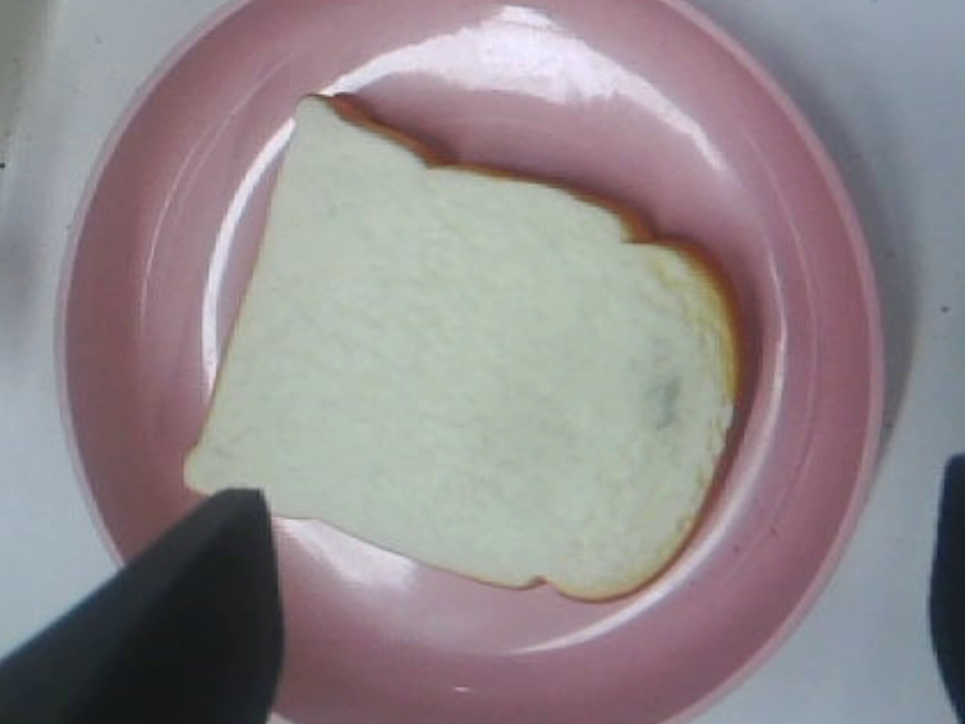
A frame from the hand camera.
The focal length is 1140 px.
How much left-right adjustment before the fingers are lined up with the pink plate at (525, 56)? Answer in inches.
Left by 0.4 in

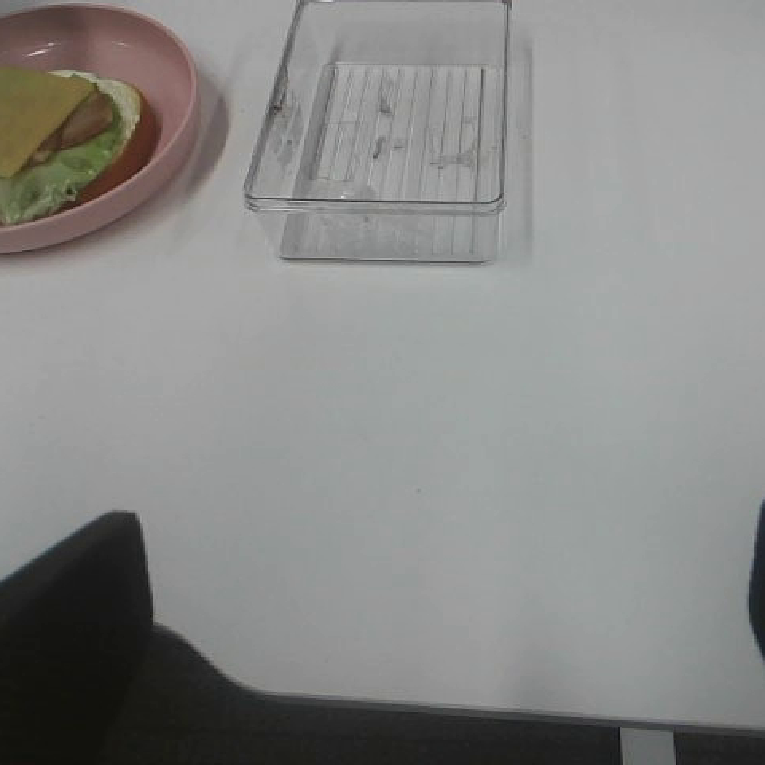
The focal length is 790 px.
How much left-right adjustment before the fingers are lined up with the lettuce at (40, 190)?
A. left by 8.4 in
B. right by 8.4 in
A.

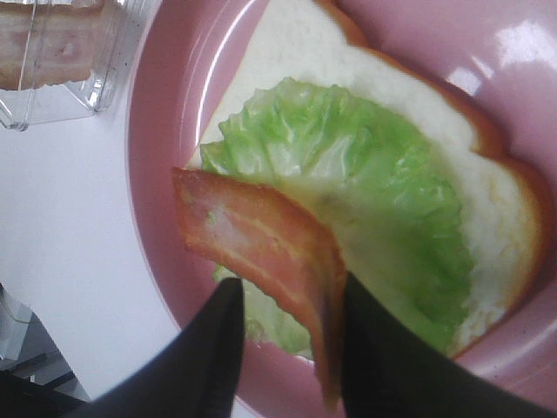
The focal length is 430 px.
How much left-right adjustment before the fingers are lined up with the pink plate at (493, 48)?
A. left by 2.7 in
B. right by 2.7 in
B.

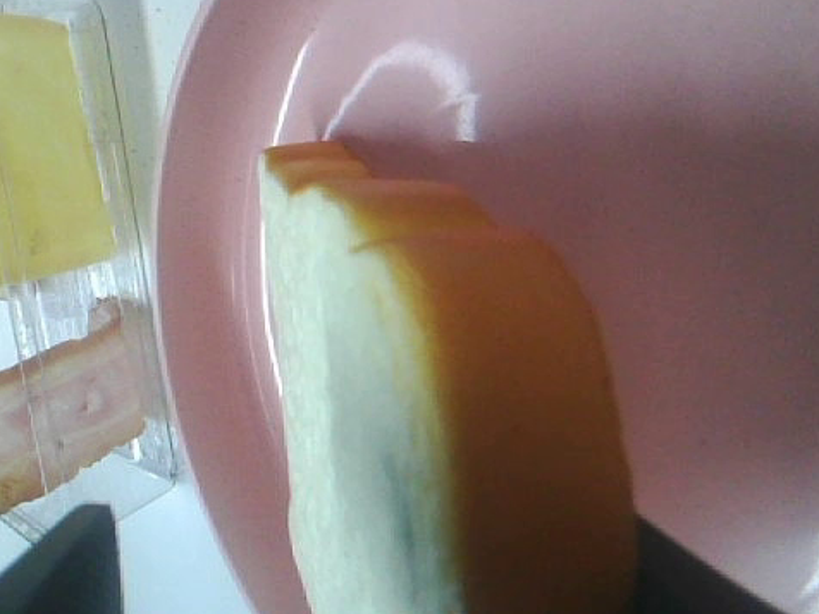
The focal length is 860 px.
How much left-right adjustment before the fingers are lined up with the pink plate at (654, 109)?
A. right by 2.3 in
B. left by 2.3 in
A.

